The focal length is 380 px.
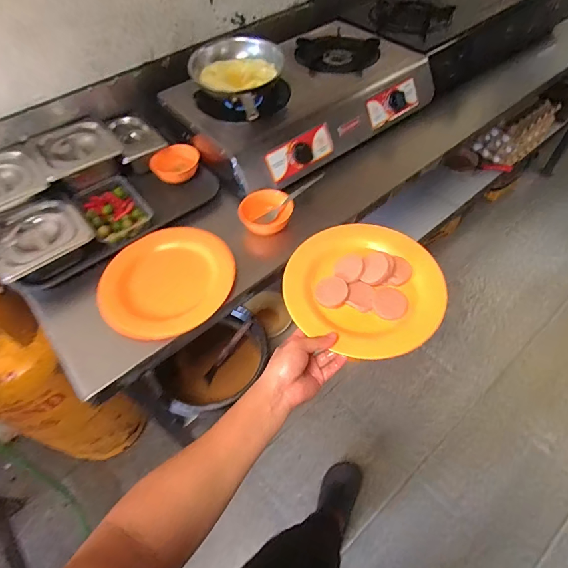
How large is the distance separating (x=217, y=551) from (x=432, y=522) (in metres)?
0.67

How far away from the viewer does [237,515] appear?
1200mm

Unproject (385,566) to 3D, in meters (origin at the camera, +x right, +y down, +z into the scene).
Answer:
(0.299, 0.833, 1.129)

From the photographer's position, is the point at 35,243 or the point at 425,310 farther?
the point at 35,243

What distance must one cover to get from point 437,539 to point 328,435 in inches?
17.20

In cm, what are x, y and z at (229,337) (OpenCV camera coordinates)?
(-13.8, 13.6, 97.2)

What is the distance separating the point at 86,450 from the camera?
113.3 centimetres

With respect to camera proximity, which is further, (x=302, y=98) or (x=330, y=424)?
(x=330, y=424)

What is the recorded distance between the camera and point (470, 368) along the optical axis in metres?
1.46

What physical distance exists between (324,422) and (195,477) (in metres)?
1.05

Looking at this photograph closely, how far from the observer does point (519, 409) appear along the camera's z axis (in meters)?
1.36

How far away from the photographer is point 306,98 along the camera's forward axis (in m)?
0.88

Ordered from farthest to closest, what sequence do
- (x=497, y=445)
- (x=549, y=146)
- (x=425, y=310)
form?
(x=549, y=146)
(x=497, y=445)
(x=425, y=310)

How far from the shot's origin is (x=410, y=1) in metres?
1.06

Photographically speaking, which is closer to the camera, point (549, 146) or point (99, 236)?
point (99, 236)

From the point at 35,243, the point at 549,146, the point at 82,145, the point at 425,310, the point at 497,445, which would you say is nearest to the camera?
the point at 425,310

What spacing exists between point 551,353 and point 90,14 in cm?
176.5

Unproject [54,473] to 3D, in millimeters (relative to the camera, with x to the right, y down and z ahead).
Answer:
(-736, 608, 1226)

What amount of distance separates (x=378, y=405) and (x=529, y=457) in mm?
499

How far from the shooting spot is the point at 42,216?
74.6cm

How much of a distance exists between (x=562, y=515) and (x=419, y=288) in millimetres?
1120

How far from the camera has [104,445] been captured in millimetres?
1155

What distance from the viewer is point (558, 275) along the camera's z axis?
1635mm
